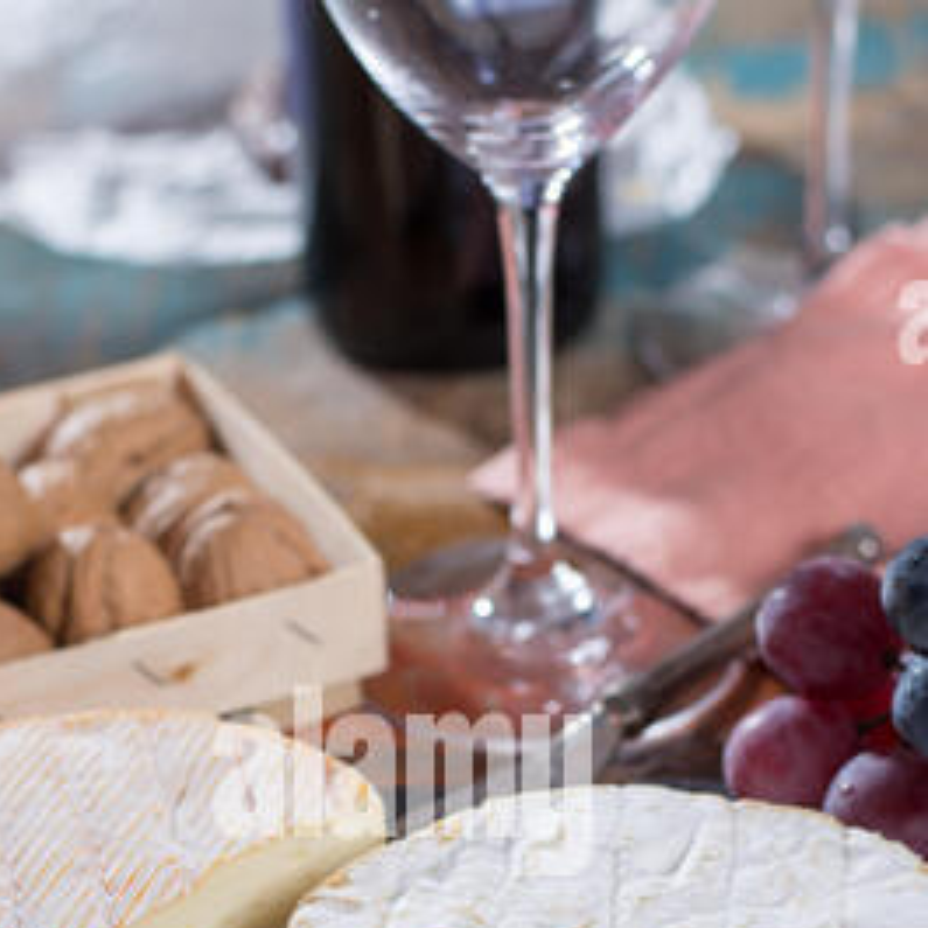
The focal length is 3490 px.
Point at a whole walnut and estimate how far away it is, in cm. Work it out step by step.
Pixel: (127, 439)
Endpoints: (43, 456), (204, 421)
Span in the image = sqrt((204 - 43)^2 + (456 - 421)^2) = 165 px
Real span ≈ 3.6 cm
Distance from the camera = focal length * real span / span in the image = 3490 * 3.6 / 165 = 76.1 cm
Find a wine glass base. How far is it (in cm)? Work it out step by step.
Pixel: (516, 653)
Endpoints: (393, 649), (695, 625)
Span in the image = sqrt((695 - 393)^2 + (649 - 625)^2) = 303 px
Real span ≈ 6.5 cm
Distance from the camera = focal length * real span / span in the image = 3490 * 6.5 / 303 = 74.9 cm
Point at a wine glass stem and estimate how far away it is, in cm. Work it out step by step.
Pixel: (530, 362)
Endpoints: (530, 187), (530, 572)
Span in the image = 572 - 187 = 385 px
Real span ≈ 8.0 cm
Distance from the camera = focal length * real span / span in the image = 3490 * 8.0 / 385 = 72.5 cm
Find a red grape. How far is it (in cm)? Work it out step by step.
Pixel: (789, 751)
Endpoints: (726, 775), (852, 726)
Span in the image = sqrt((852 - 726)^2 + (775 - 726)^2) = 135 px
Real span ≈ 2.6 cm
Distance from the camera = focal length * real span / span in the image = 3490 * 2.6 / 135 = 67.2 cm
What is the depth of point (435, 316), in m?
0.85
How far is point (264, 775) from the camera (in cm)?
65.7
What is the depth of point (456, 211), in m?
0.82
